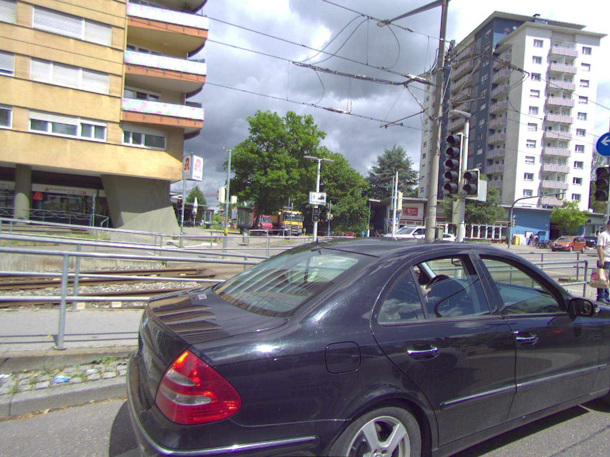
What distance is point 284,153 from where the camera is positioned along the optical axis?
104 feet

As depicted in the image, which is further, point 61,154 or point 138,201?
point 138,201

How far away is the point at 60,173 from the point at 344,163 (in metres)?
47.5

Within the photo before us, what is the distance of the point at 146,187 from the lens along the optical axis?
25.3m

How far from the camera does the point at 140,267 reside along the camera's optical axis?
37.4 feet

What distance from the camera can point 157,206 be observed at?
2538 cm

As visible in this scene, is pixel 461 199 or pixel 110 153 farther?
pixel 110 153

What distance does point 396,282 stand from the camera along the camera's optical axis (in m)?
3.85

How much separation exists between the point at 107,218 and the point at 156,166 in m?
6.12

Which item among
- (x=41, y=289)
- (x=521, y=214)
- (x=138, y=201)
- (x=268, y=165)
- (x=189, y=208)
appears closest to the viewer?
(x=41, y=289)

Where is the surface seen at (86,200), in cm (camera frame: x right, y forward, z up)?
(-1502, 2631, 187)

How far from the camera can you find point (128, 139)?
23.7 meters

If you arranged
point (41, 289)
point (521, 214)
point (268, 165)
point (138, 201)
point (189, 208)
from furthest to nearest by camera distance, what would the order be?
point (521, 214) → point (189, 208) → point (268, 165) → point (138, 201) → point (41, 289)

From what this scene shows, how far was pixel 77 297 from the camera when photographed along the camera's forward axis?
24.9 ft

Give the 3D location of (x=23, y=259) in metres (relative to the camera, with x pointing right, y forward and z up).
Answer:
(-8.27, 11.25, -0.89)

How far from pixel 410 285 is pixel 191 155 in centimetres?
2224

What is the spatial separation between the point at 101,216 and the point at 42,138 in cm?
646

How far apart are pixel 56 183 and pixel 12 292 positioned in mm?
20748

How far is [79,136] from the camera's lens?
22.5 meters

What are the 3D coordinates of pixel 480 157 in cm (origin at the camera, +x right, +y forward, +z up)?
(3366, 7127, 1313)

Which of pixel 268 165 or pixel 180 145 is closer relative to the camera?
pixel 180 145

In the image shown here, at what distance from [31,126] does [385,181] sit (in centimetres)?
6605

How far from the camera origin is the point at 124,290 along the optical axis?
7.95m
